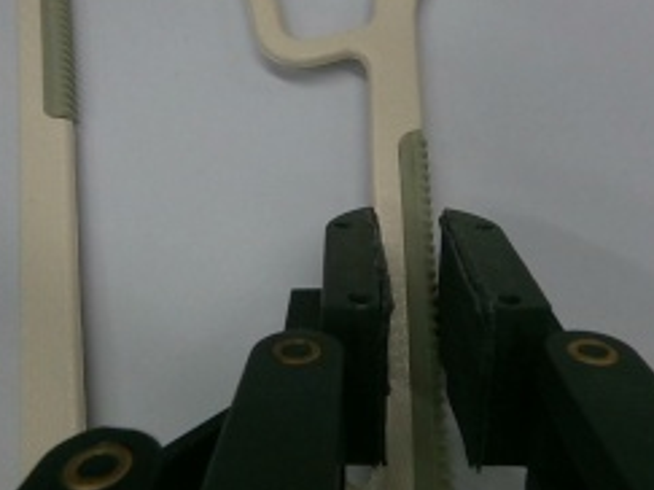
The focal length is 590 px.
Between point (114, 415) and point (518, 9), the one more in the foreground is point (114, 415).
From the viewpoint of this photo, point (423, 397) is 86 mm away.
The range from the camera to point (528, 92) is 124 mm.
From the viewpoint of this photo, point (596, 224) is 113 mm away.
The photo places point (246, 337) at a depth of 108 mm.
